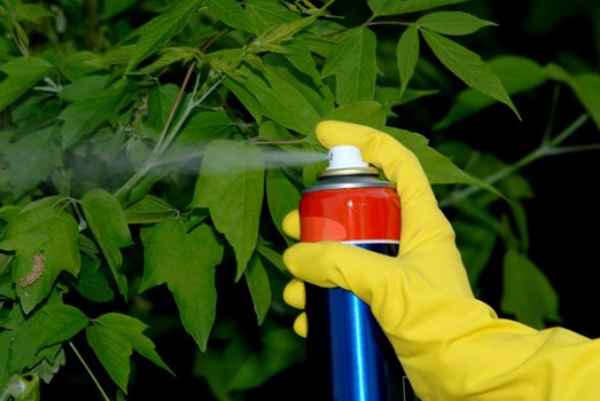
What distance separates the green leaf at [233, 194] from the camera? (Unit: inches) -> approximately 43.0 inches
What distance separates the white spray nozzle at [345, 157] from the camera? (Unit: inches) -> approximately 41.4 inches
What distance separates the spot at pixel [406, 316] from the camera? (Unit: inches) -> approximately 40.0 inches
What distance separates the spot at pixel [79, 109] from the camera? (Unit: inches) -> approximately 48.4 inches
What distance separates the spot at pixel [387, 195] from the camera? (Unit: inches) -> approximately 41.0 inches
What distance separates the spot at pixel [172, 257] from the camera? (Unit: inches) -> approximately 45.3 inches
